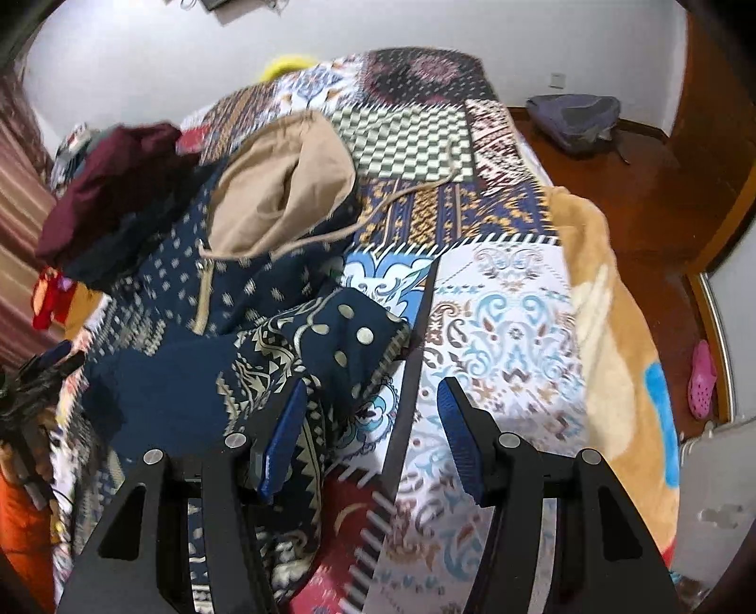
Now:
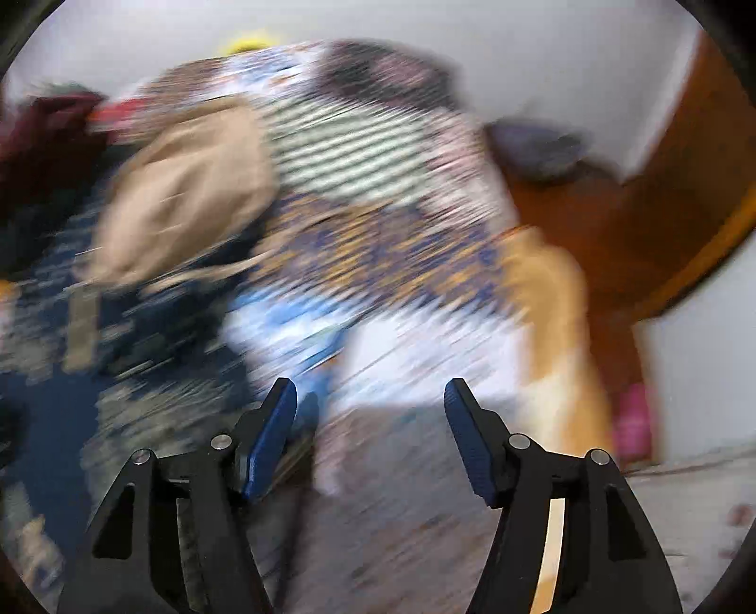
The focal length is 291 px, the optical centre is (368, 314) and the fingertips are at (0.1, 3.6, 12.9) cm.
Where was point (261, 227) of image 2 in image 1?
[354, 205]
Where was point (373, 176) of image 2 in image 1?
[430, 162]
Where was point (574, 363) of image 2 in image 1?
[604, 275]
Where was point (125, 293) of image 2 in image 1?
[254, 259]
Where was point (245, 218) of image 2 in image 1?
[343, 198]
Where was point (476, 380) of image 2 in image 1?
[536, 275]
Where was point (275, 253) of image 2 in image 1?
[368, 223]
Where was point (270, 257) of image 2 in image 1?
[365, 226]
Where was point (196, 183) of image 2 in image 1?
[295, 177]
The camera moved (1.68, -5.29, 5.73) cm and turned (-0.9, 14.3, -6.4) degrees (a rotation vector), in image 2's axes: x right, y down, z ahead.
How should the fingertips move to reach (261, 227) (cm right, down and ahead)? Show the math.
Same point in image 1: (354, 205)
Lens distortion: small
With the camera's turn undone = (354, 205) rotated by (0.9, -14.3, 6.4) degrees = (292, 190)
Disparity in y = 190 - 227 = -37 px
Pixels from centre = 190 - 314 = -124 px
Depth = (focal length × move down - pixels from centre × move ahead) / disparity = (291 × (-5.29) - (-124) × 5.73) / (-37) = (-1539.39 - (-710.52)) / (-37) = -828.87 / (-37) = 22.4 cm
Right of the camera ≈ -8.9 cm
Down from the camera ≈ -7.2 cm
Offset = (right, down, depth) - fingertips = (-8.9, -7.2, 22.4) - (0.1, 3.6, 12.9) = (-9.0, -10.8, 9.5) cm
Between the fingers? no
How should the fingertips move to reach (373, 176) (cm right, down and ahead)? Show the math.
Same point in image 1: (430, 162)
Lens distortion: too large to triangulate
Estimated depth ≈ 29.9 cm
Right of the camera ≈ 0.5 cm
Down from the camera ≈ -15.3 cm
Offset = (right, down, depth) - fingertips = (0.5, -15.3, 29.9) - (0.1, 3.6, 12.9) = (0.4, -18.9, 17.0) cm
Between the fingers? no
